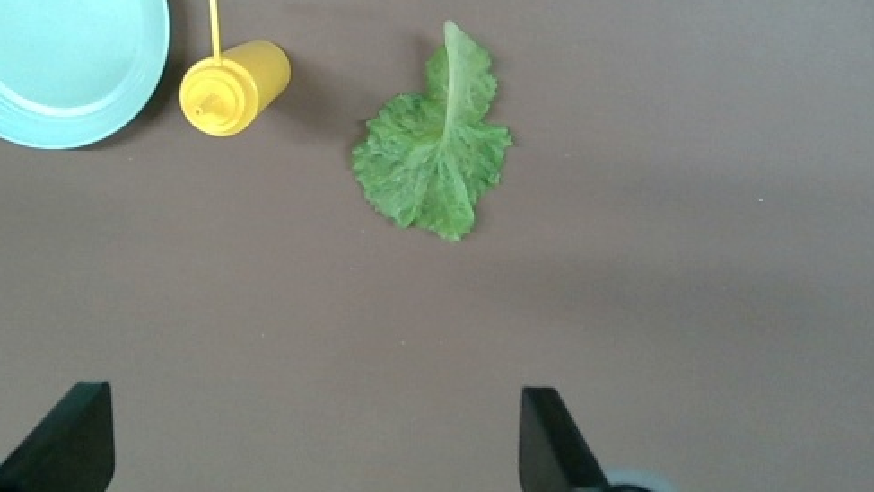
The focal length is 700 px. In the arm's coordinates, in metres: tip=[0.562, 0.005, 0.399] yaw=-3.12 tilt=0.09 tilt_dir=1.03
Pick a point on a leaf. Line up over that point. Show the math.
Leaf: pixel (429, 157)
Where the gripper would land: (374, 129)
Error right in the picture ≈ 0.044 m
Error up in the picture ≈ -0.020 m
Picture right, in the arm's axes = (cos(yaw), sin(yaw)) = (cos(-3.12), sin(-3.12)) = (-1.000, -0.022)
Picture up, in the arm's axes = (-sin(yaw), cos(yaw)) = (0.022, -1.000)
Move = error right · picture right + error up · picture up = 0.044 · (-1.000, -0.022) + (-0.020) · (0.022, -1.000) = (-0.044, 0.019) m
New position = tip + move = (0.562, 0.005) + (-0.044, 0.019) = (0.518, 0.024) m
Distance to move = √((-0.044)² + 0.019²) = 0.048 m
Lined up before moving (within 0.02 m)? 0.048 ≥ 0.02, so no
